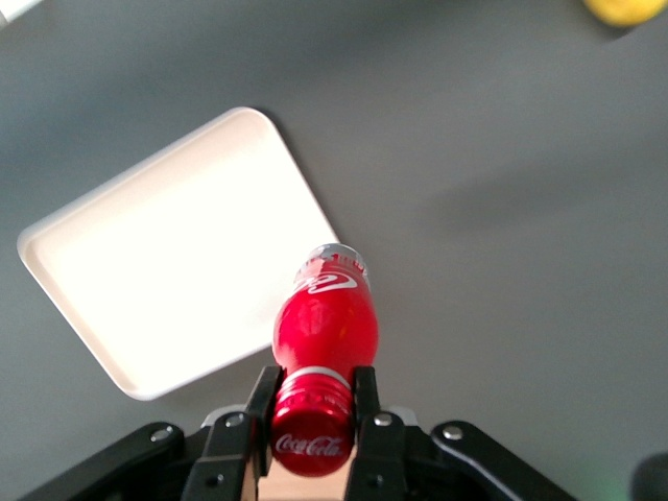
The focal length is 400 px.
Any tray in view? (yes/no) Yes
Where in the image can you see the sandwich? I can't tell, because I don't see any sandwich.
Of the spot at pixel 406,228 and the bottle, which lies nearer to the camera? The bottle
